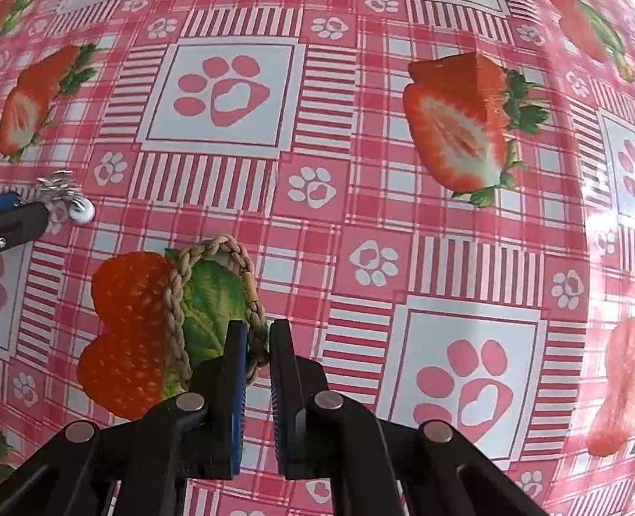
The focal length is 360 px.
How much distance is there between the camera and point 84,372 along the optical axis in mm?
130

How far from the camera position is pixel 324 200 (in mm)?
144

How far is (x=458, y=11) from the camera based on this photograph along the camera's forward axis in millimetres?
162

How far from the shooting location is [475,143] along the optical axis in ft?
0.485

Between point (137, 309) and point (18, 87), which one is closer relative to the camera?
point (137, 309)

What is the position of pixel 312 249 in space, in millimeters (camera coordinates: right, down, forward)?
(-2, -3, 141)

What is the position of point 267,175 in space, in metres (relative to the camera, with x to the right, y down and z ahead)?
(-0.020, -0.034, 0.145)

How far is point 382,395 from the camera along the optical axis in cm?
13.1

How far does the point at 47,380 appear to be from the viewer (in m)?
0.129

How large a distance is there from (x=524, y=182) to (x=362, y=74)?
0.092m

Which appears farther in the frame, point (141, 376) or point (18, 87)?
point (18, 87)

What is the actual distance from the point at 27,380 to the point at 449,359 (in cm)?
19.8

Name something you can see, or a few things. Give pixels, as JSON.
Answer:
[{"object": "braided brown rope bracelet", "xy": [205, 286]}, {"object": "chain", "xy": [64, 188]}]

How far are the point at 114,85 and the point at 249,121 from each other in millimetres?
85

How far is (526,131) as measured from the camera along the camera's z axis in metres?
0.149

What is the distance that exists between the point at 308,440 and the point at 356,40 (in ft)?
0.572

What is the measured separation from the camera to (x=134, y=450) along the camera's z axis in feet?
0.182
